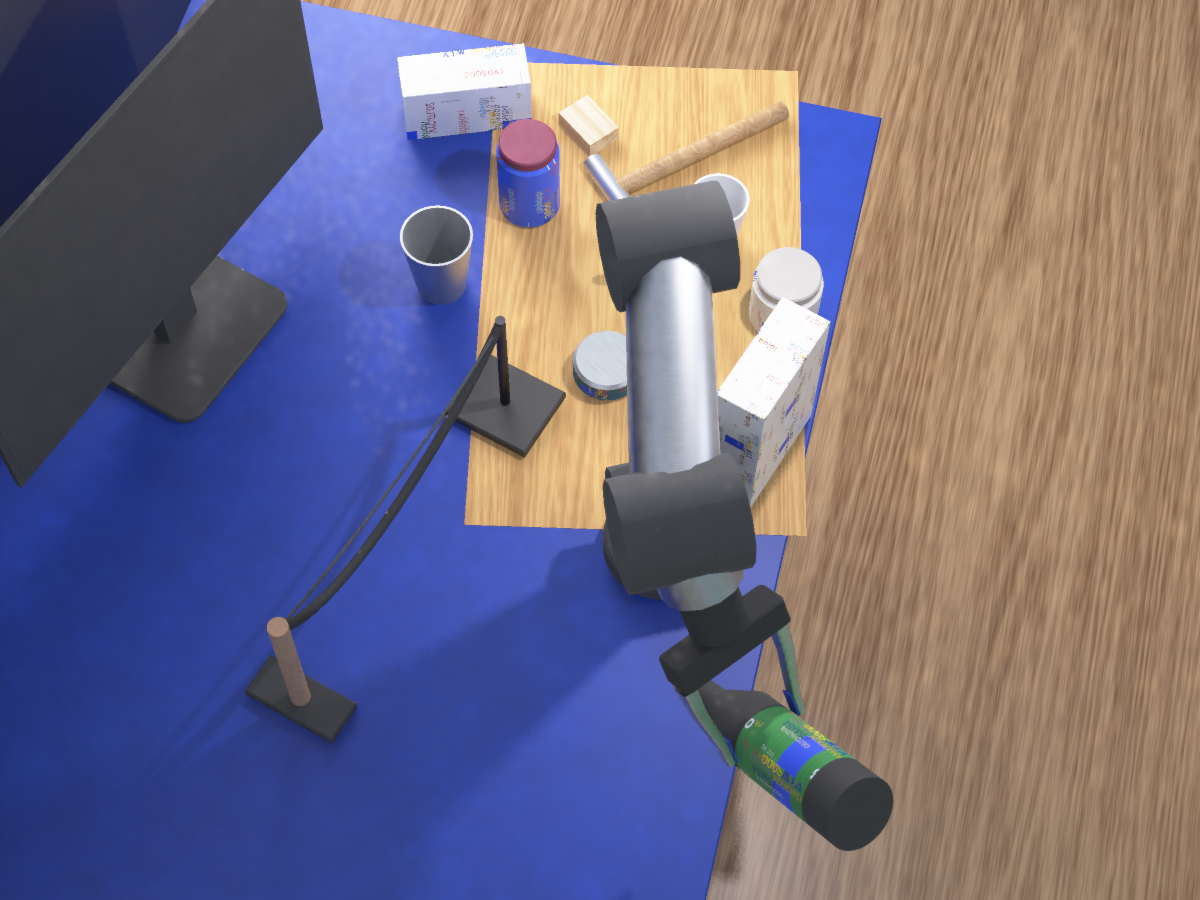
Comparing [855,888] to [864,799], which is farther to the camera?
[855,888]

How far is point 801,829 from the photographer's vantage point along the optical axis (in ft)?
9.541

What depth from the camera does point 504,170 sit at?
8.248 ft

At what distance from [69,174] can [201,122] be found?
0.232 m

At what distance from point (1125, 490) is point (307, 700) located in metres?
1.481

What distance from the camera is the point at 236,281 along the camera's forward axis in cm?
255.3

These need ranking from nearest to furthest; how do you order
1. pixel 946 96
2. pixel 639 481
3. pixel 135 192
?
pixel 639 481, pixel 135 192, pixel 946 96

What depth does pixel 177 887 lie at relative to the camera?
2.193 metres

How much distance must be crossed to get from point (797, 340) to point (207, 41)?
2.402 ft

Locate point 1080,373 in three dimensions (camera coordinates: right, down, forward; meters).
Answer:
(0.779, -0.124, 3.276)

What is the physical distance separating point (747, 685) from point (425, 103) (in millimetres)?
872

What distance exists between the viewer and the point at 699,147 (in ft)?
8.665

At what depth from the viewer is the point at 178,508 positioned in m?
2.411

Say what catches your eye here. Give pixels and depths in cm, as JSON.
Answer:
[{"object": "block", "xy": [588, 125], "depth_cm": 265.5}, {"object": "box", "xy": [771, 392], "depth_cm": 224.2}]

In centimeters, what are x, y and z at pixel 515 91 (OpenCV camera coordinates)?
(-10.9, -46.4, 261.6)

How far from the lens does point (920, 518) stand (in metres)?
3.148

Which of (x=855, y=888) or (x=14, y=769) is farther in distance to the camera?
(x=855, y=888)

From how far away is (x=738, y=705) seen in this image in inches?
77.99
